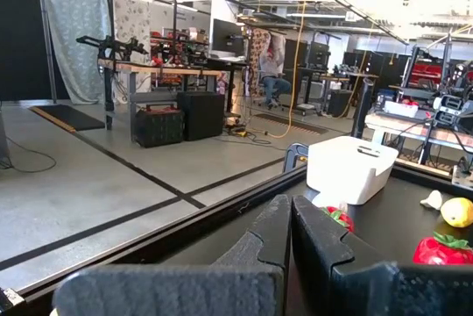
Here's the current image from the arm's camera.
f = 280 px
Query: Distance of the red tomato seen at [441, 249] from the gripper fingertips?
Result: 30.3 cm
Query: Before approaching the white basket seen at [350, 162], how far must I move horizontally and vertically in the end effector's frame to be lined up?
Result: Right: 14.5 cm, then down: 12.8 cm
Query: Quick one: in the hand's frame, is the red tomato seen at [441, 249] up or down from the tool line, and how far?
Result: Down: 15.4 cm
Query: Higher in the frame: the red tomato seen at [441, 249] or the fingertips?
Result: The fingertips
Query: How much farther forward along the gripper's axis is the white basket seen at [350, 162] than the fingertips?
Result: 39.6 cm
